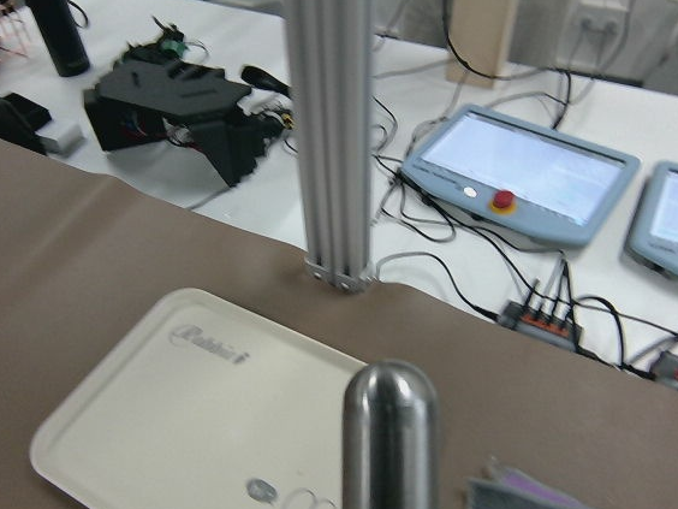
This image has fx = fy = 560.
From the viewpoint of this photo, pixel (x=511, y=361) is 52.8 cm away.
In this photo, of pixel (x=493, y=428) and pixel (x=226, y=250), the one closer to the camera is pixel (x=493, y=428).
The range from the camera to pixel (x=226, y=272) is 62.2 cm.
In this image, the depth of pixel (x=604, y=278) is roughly 71.3 cm.
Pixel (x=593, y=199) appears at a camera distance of 77.6 cm.
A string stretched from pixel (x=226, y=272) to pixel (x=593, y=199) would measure 51.4 cm.
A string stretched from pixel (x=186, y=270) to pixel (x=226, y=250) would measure 5.0 cm.
